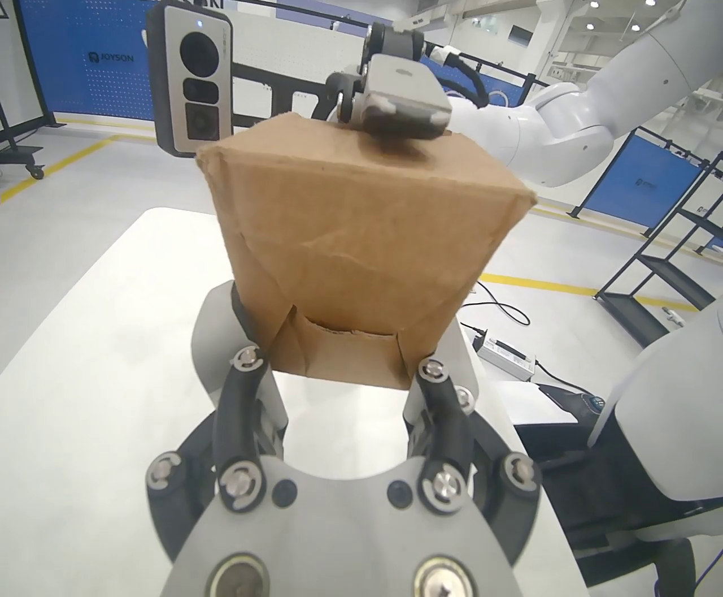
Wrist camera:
estimated depth of the spot at (563, 128):
30.2 centimeters.
Euclidean the spot at (527, 97)–the spot at (369, 350):
356.8 centimeters.
the spot at (393, 459) depth from viewpoint:
28.4 centimeters.
the spot at (369, 350) depth:
9.3 centimeters.
camera depth of the spot at (567, 520):
53.3 centimeters.
